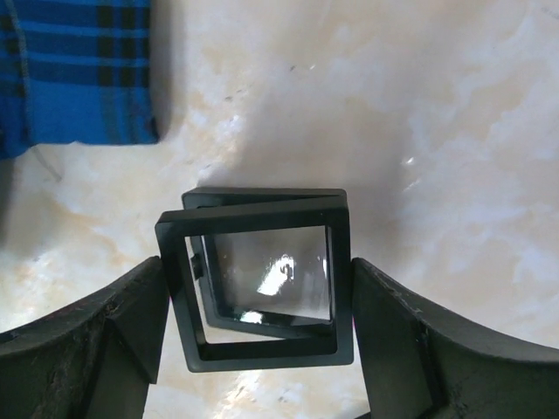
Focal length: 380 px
Between the point at (x=405, y=78) and the point at (x=438, y=383), what's the distance (millimeters)? Digits only.
112

What's the range from the camera to the point at (x=76, y=99) (millimeters)? Digits only.
147

What distance is there between the point at (x=438, y=166) and the point at (x=496, y=352) (millimeters)? Digits only.
105

Between the point at (x=405, y=78) and the point at (x=438, y=383), what's closest to the camera?
point at (x=438, y=383)

What's nearer the camera in this picture, the point at (x=496, y=352) or the point at (x=249, y=99)?
point at (x=496, y=352)

What's the range from the camera to the point at (x=438, y=166) (millimeters)? Digits only.
155

What's the z-distance of the point at (x=442, y=353) from the camera (millimeters)? Digits only.
72

Measure how far the point at (x=442, y=353) and the point at (x=249, y=99) are from each other. I need it in millimeters. Digits only.
119

